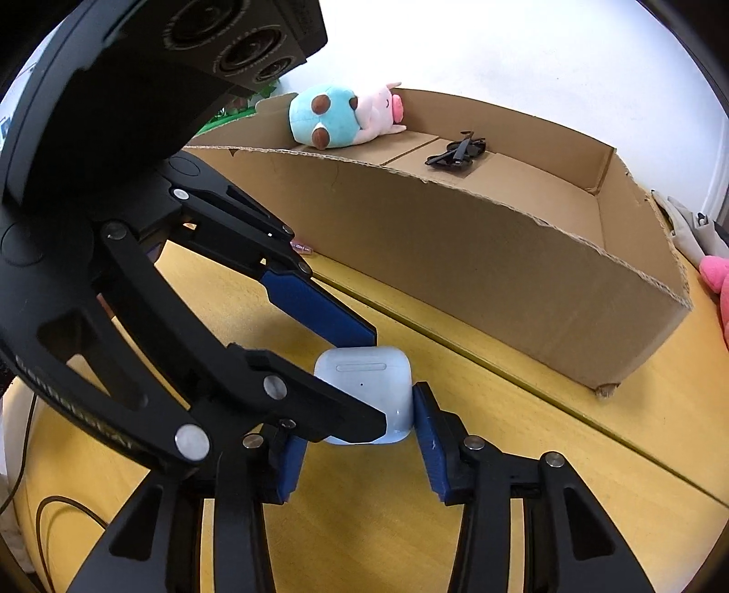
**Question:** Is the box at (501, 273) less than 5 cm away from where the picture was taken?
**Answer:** No.

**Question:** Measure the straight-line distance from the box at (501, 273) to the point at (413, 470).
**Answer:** 9.4 cm.

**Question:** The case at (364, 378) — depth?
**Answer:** 11.6 cm.

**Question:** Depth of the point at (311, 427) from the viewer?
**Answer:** 7.5 cm.

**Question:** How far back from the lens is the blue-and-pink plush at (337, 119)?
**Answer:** 28.5 cm.

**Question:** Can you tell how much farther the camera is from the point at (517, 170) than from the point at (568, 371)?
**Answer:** 17.4 cm.

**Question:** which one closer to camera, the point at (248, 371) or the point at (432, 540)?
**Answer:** The point at (248, 371).

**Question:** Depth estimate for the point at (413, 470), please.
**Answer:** 10.8 cm.

